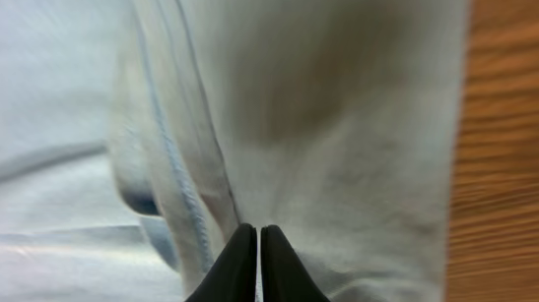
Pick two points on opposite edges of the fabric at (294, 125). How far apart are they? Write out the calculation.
True span ≈ 14.7 cm
Edge pixels: (113, 124), (455, 126)
Apparent span = sqrt((455 - 113)^2 + (126 - 124)^2) = 342 px
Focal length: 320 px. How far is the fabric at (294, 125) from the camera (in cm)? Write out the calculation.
Depth = focal length * true span / apparent span = 320 * 14.7 / 342 = 13.8 cm
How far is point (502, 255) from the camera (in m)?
0.145
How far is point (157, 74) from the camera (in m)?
0.135
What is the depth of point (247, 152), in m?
0.144
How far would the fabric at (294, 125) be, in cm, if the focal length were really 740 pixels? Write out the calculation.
Depth = focal length * true span / apparent span = 740 * 14.7 / 342 = 31.8 cm
